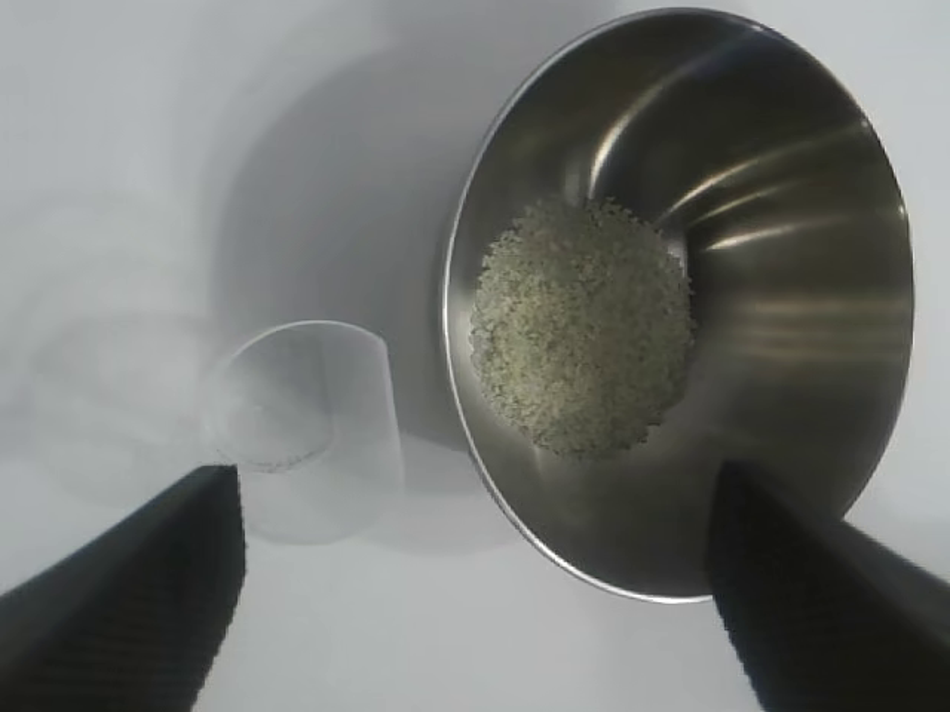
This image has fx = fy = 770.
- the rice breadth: 0.110m
